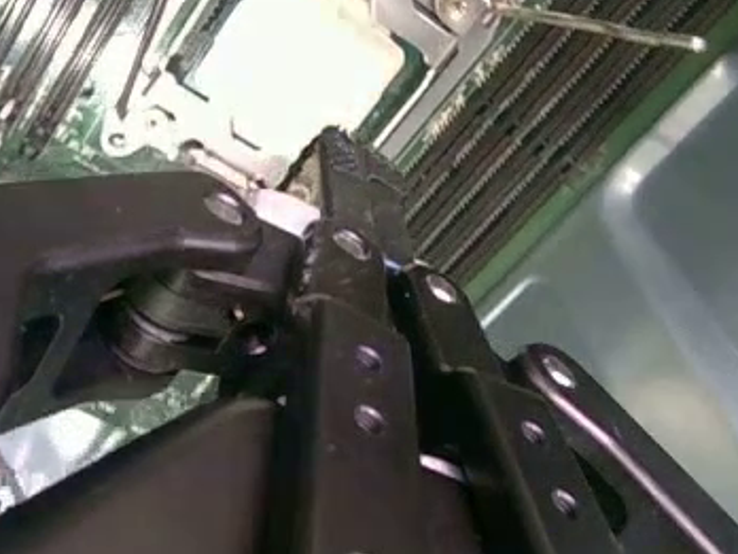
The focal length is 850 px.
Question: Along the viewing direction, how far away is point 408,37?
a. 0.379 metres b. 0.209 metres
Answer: b

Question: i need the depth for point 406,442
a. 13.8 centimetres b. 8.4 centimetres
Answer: b

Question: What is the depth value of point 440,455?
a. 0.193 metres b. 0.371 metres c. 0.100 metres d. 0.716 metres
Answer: c

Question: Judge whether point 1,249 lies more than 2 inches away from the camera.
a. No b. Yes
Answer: b

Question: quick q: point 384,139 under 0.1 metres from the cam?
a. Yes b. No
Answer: b

